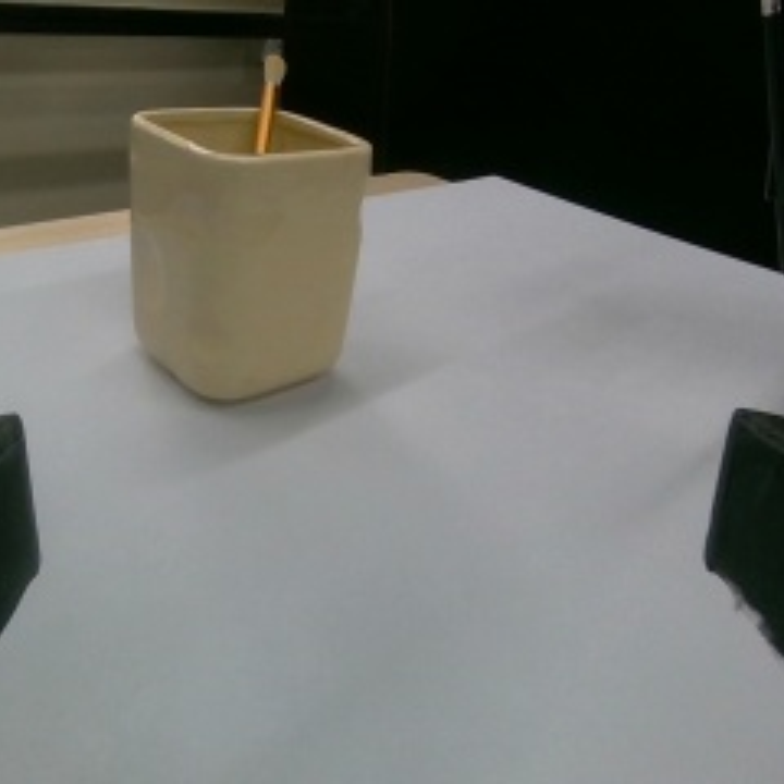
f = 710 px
Is the cream square cup more or less of a hazard to an arm working on the right side of the view than to one on the left? Answer: less
From the middle of the image, which direction, right or left, should a sideways sweep go so that it reaches the border having never met the cream square cup? Answer: right
